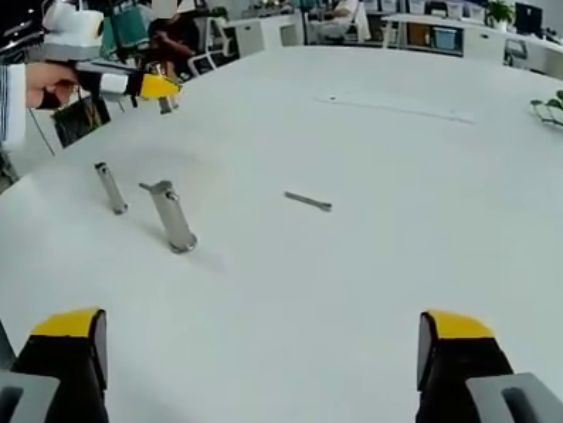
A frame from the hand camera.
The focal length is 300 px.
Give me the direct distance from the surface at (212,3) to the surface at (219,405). 6200 millimetres
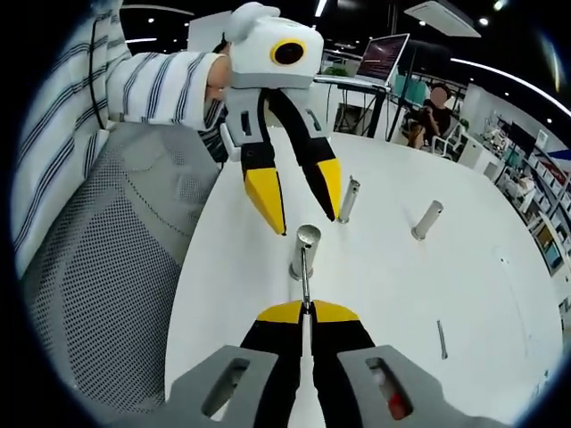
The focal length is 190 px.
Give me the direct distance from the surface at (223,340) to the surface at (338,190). 165 millimetres
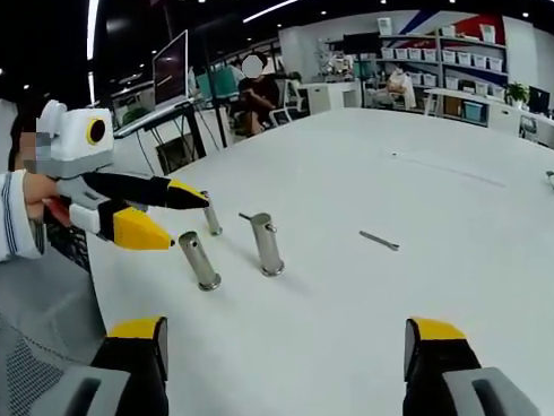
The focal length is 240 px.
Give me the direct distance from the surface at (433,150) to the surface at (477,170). 127 millimetres
